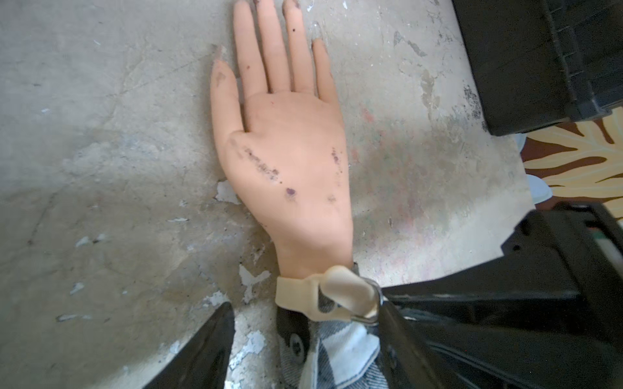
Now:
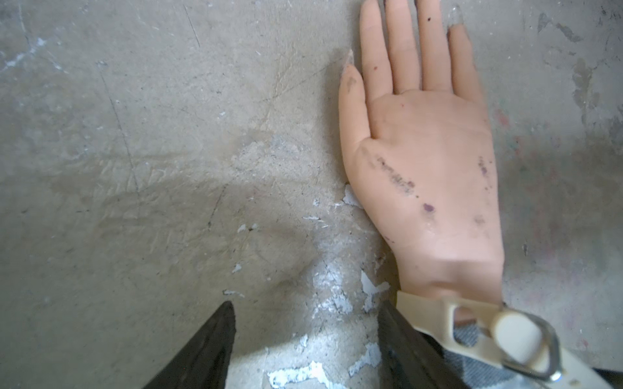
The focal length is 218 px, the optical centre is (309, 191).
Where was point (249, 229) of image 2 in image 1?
[94, 241]
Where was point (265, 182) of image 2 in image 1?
[114, 187]
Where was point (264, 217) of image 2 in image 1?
[115, 225]
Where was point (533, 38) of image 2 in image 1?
[390, 50]
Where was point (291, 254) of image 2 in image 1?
[153, 261]
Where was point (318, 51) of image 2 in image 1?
[178, 46]
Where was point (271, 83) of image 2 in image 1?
[116, 77]
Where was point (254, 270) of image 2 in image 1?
[104, 285]
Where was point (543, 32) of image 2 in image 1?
[398, 47]
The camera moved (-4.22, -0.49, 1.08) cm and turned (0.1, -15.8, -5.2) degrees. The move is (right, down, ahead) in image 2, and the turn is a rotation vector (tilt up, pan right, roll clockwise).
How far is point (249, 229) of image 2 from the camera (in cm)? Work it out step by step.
Same point in image 1: (94, 241)
Lens distortion: small
Without the rotation = (94, 241) rotated by (-0.1, 15.8, 5.2) degrees = (186, 218)
Disparity in x = 186 - 249 = -63 px
Pixels from centre = 186 - 309 = -123 px
Depth = (focal length * move right - pixels from centre * move ahead) / disparity = (218 * (-4.22) - (-123) * 1.08) / (-63) = (-919.96 - (-132.84)) / (-63) = -787.12 / (-63) = 12.5 cm
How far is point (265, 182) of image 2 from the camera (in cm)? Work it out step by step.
Same point in image 1: (114, 187)
Lens distortion: small
Without the rotation = (114, 187) rotated by (-0.1, 15.8, 5.2) degrees = (203, 176)
Disparity in x = 203 - 265 = -62 px
Pixels from centre = 203 - 309 = -106 px
Depth = (focal length * move right - pixels from centre * move ahead) / disparity = (218 * (-4.22) - (-106) * 1.08) / (-62) = (-919.96 - (-114.48)) / (-62) = -805.48 / (-62) = 13.0 cm
